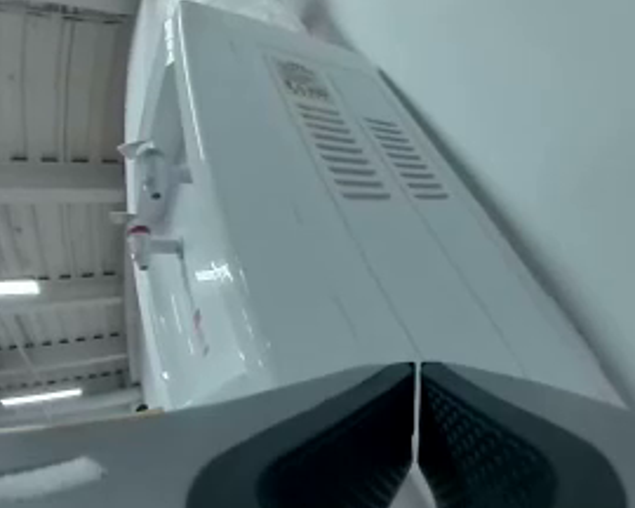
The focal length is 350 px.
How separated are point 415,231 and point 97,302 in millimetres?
4533

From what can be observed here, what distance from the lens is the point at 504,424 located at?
0.07m

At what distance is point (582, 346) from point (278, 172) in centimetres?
30.7

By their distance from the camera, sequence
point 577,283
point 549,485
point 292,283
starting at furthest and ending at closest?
point 577,283, point 292,283, point 549,485

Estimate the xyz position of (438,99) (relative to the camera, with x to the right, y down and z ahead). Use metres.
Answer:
(0.142, -0.188, 0.390)

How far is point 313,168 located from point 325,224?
55 millimetres

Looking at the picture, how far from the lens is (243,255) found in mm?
197

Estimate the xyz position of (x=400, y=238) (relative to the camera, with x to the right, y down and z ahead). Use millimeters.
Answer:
(61, -11, 262)

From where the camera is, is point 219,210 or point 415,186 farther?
point 415,186

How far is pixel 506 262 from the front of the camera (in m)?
0.31

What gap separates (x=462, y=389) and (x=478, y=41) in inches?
15.76

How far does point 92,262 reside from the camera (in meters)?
3.77

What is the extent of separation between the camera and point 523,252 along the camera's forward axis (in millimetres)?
323

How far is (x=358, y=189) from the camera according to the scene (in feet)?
0.90

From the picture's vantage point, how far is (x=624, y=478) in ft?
0.15

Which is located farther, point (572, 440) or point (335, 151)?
point (335, 151)

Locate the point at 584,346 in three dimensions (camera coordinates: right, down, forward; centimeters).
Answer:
(24.1, 9.8, 27.3)

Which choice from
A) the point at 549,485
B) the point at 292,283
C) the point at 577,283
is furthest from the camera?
the point at 577,283

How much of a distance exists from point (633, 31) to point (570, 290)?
26.1 centimetres

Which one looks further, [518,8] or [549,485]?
[518,8]

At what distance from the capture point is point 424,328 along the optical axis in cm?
21.7

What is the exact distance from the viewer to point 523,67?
0.29m

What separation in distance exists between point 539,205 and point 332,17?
492 mm
